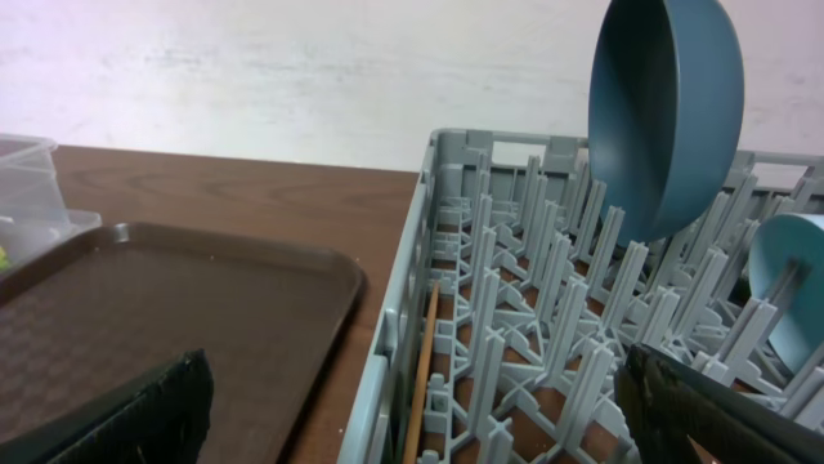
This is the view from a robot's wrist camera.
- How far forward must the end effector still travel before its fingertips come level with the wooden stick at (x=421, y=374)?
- It's 139 millimeters.
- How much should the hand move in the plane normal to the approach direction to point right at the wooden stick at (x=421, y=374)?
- Go 8 millimeters right and 130 millimeters down.
